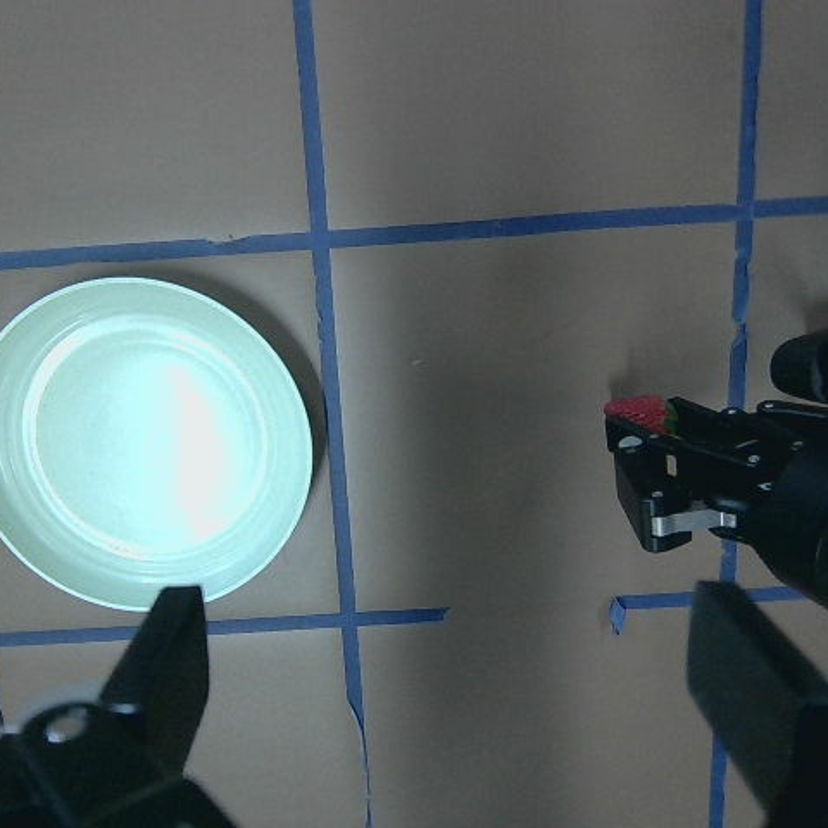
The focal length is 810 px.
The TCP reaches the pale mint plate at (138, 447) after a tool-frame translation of 165 millimeters left, 48 millimeters down and 309 millimeters forward.
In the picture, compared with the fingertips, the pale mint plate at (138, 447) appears higher.
